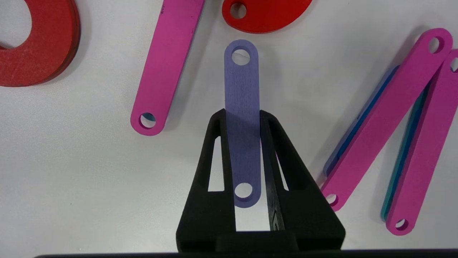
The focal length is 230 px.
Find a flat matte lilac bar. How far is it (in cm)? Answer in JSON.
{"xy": [241, 93], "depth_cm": 12.0}
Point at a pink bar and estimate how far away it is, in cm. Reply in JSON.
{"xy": [164, 64], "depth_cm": 12.9}
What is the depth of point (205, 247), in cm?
6.5
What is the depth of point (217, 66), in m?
0.140
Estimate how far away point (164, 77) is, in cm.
13.0
